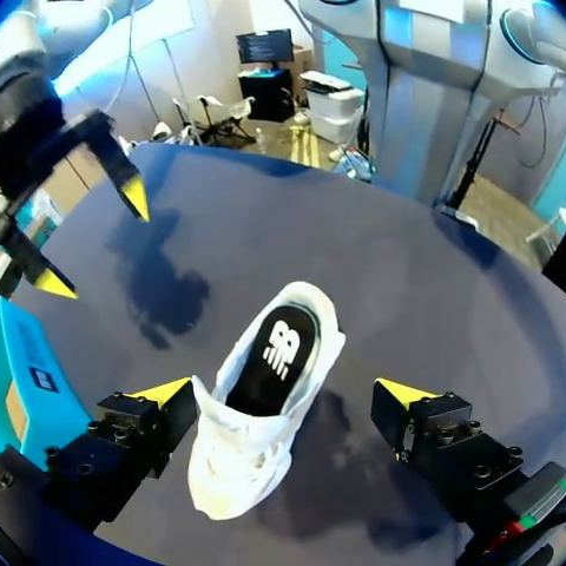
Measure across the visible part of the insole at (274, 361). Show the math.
Real size ≈ 5.7 cm
Endpoints: (250, 350), (300, 374)
Size in the image = √((300 - 250)² + (374 - 350)²) = 55 px
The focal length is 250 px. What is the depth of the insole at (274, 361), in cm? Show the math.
Depth = focal length × real size / size in the image = 250 × 5.7 / 55 = 25.9 cm
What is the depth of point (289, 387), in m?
0.250
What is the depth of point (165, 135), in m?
1.376
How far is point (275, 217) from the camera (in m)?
0.426
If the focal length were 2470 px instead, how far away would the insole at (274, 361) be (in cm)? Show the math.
Depth = focal length × real size / size in the image = 2470 × 5.7 / 55 = 256.0 cm
